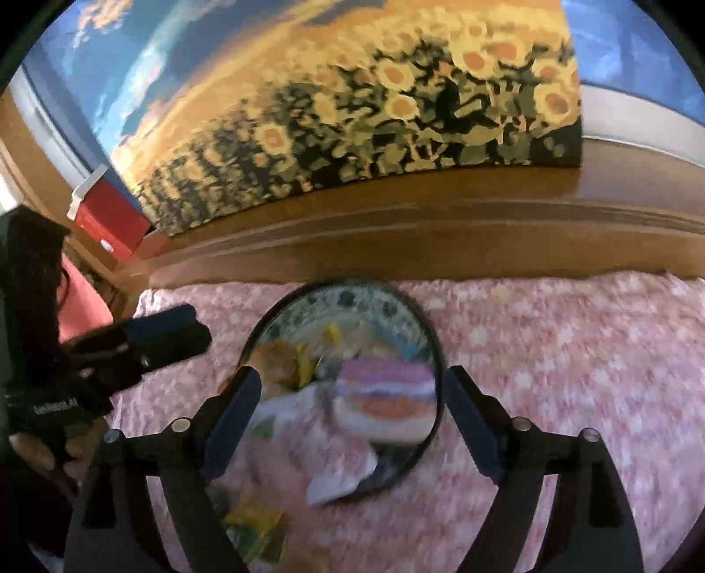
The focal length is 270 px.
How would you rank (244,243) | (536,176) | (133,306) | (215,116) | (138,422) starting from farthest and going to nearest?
1. (133,306)
2. (138,422)
3. (244,243)
4. (215,116)
5. (536,176)

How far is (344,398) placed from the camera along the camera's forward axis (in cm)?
14.3

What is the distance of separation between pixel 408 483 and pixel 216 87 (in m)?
0.312

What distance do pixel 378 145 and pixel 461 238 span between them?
0.084 meters

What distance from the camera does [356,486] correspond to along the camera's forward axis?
13.9 cm

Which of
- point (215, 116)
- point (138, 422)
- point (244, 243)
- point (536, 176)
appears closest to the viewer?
point (536, 176)

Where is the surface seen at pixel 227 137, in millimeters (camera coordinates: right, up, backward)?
(-107, 134, -183)

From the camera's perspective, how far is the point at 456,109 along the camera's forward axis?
0.414 ft

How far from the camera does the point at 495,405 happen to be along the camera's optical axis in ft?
0.255

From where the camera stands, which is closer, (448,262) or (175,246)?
(448,262)

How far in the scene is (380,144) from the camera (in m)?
0.162

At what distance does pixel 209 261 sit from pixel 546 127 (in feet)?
1.068

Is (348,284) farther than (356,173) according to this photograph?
Yes

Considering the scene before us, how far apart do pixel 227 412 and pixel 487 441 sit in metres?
0.084

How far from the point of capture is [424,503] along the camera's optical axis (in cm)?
12.3

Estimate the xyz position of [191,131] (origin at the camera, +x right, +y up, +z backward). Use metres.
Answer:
(-0.149, 0.150, -0.182)

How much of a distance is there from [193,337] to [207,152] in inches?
7.08

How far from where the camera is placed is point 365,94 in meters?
0.135

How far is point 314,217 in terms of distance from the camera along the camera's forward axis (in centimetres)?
19.4

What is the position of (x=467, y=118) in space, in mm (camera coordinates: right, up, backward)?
(69, 107, -128)

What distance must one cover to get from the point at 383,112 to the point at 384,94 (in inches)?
0.52

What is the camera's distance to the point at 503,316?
156mm

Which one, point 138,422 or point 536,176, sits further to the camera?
point 138,422
